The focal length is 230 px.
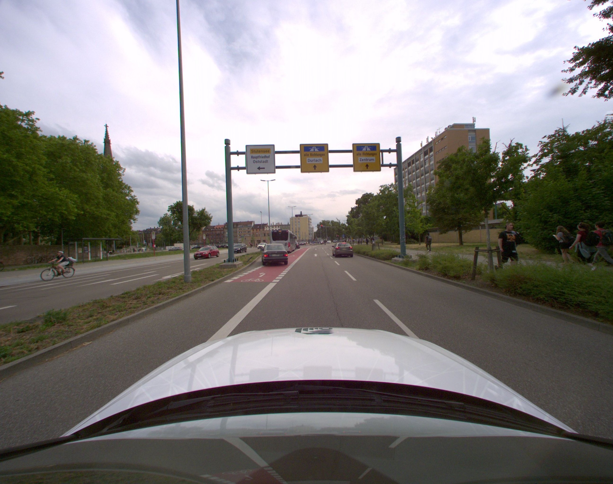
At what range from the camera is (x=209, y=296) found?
6484mm

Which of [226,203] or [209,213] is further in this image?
[209,213]

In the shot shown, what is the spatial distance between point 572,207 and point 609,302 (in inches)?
513

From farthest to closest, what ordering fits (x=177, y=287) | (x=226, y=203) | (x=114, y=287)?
(x=226, y=203), (x=114, y=287), (x=177, y=287)

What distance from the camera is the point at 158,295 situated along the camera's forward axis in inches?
256

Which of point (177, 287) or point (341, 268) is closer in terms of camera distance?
point (177, 287)

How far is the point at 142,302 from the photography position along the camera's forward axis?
5.71 m

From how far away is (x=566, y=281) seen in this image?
4.51m

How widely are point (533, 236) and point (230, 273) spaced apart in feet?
57.2

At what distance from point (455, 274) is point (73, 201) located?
117 ft

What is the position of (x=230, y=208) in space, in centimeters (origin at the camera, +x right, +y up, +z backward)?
(-482, 195, -1385)

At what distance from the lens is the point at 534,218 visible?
14746mm

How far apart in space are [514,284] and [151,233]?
38738 mm

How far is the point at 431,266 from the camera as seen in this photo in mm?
10945

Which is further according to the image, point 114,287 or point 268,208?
point 268,208

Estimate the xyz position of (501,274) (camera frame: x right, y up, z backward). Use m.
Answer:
(4.91, -0.87, -5.90)

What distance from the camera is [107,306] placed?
5346 millimetres

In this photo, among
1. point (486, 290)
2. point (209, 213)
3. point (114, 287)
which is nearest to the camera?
point (486, 290)

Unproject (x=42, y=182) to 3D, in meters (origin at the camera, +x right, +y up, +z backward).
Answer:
(-24.75, 5.32, -21.19)

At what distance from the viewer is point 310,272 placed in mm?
11250

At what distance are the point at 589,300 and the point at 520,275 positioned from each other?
1395mm

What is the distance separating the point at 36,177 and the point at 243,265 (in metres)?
22.9

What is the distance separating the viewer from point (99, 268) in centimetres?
2073
